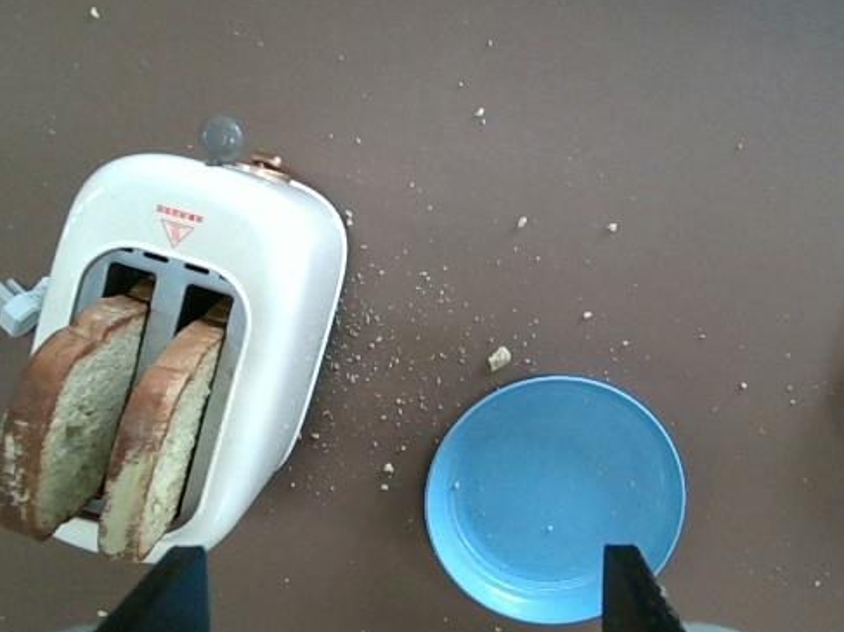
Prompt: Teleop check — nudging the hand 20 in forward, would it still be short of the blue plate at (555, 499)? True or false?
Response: False.

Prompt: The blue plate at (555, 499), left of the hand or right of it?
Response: Right.

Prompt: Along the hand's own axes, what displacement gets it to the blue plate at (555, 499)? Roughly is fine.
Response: 9 cm right / 12 cm down / 35 cm forward.

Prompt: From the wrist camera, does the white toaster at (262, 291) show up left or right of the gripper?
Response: Left.

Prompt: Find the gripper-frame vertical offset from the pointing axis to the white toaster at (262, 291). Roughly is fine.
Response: 5 cm up.

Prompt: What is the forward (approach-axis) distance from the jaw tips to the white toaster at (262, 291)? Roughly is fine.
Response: ~19 cm.

